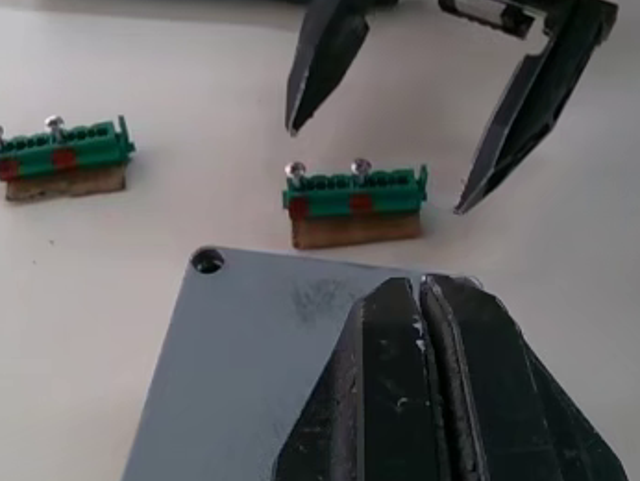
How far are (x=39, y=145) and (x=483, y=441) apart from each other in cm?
23.3

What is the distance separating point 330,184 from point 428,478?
0.19m

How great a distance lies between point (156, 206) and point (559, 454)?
0.21 m

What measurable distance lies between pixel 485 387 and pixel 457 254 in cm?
17.3

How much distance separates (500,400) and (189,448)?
98 millimetres

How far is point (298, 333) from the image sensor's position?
0.538 ft

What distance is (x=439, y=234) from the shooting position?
244 mm

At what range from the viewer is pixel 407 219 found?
0.25m

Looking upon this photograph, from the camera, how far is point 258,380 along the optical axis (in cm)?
15.7

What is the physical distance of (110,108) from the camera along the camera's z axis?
28.6 centimetres

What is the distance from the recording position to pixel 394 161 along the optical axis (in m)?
0.26

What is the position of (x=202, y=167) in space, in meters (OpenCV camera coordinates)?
(-0.042, -0.027, 0.266)

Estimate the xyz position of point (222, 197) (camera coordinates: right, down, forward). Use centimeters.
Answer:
(-3.4, -1.5, 25.7)

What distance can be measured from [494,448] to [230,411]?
0.327 feet

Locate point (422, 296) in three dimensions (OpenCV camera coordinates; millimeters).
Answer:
(12, 7, 85)

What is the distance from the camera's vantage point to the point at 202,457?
0.15m

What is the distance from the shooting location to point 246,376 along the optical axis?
0.518 feet

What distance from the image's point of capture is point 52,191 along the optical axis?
26.2 cm
